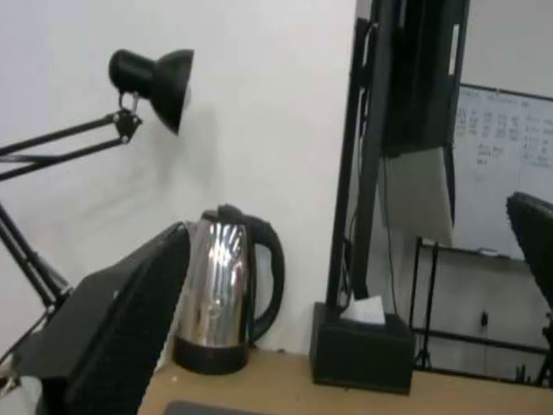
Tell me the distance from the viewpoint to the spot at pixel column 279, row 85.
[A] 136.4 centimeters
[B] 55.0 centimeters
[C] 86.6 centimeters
[C] 86.6 centimeters
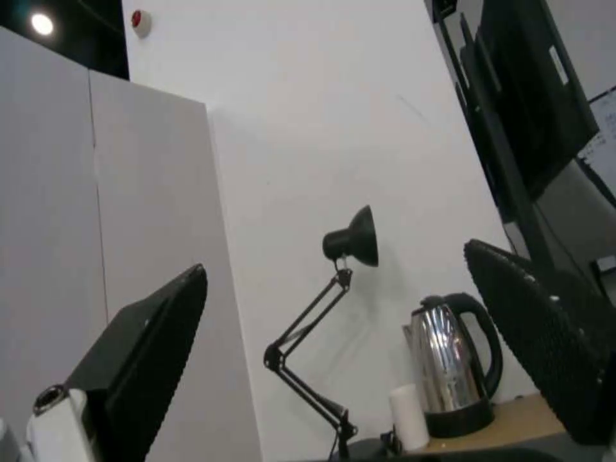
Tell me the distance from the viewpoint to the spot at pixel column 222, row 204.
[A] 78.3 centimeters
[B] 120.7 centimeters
[B] 120.7 centimeters
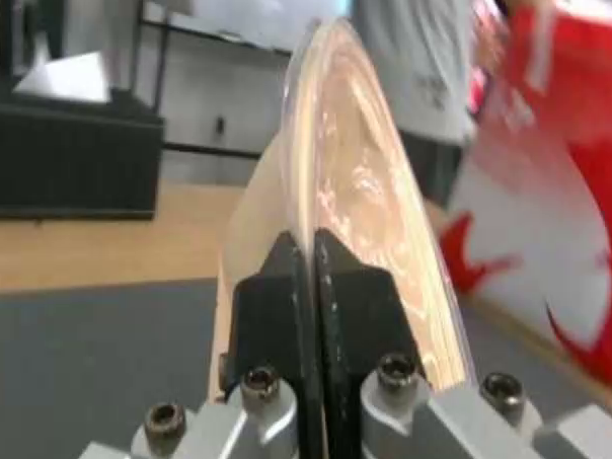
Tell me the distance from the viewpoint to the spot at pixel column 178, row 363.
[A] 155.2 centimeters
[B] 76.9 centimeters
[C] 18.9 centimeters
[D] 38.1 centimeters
[D] 38.1 centimeters
